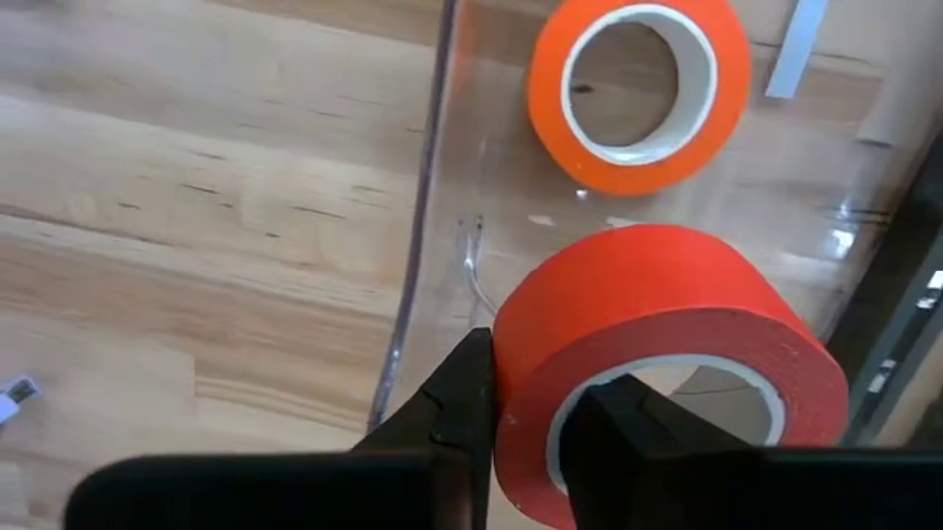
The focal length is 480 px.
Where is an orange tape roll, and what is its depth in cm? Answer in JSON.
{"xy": [629, 170], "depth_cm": 14.2}
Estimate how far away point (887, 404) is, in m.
0.20
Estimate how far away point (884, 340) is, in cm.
18.9
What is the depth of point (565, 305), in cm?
8.1
